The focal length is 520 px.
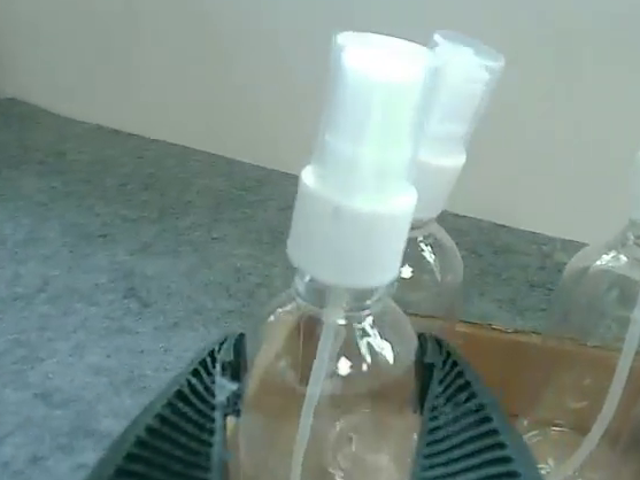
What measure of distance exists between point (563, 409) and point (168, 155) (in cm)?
37.9

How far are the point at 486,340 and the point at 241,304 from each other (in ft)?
0.43

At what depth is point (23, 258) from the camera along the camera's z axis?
0.31 metres

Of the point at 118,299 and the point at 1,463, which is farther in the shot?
the point at 118,299

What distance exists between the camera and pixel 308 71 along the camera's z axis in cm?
39.7

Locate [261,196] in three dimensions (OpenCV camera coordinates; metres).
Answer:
(-0.044, -0.032, 0.394)

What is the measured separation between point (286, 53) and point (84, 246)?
0.664ft

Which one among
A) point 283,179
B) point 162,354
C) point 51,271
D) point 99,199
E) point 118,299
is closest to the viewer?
point 162,354

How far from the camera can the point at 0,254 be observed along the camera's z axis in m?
0.32

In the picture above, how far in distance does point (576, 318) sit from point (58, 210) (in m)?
0.34

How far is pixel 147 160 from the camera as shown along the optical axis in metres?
0.45

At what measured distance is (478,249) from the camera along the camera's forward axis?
1.075ft

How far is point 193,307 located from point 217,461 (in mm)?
190

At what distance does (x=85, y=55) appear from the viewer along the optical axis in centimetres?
51.4

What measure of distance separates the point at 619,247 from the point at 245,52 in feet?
1.15

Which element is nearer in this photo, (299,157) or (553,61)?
(553,61)

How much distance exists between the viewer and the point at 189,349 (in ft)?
0.80

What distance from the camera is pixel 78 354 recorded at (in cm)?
24.1

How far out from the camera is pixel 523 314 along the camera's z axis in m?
0.27

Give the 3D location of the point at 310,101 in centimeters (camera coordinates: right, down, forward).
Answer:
(-0.7, -10.8, 40.6)

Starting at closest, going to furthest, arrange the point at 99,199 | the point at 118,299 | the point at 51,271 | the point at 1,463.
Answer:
the point at 1,463 → the point at 118,299 → the point at 51,271 → the point at 99,199

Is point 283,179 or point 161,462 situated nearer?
point 161,462

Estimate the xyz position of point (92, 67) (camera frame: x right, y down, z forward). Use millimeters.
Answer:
(-218, -166, 515)
